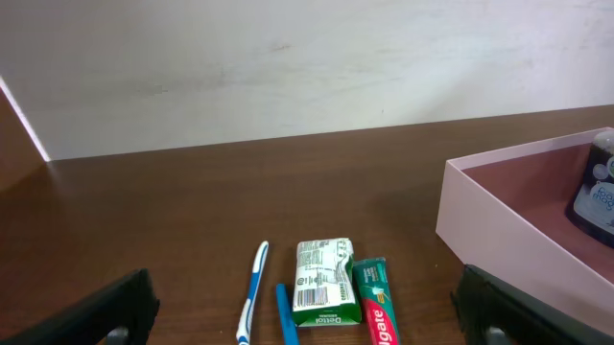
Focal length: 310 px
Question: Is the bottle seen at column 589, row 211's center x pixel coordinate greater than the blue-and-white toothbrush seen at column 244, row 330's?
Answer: Yes.

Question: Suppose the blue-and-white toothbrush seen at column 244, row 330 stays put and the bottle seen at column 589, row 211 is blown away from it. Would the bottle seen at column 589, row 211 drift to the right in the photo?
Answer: Yes.

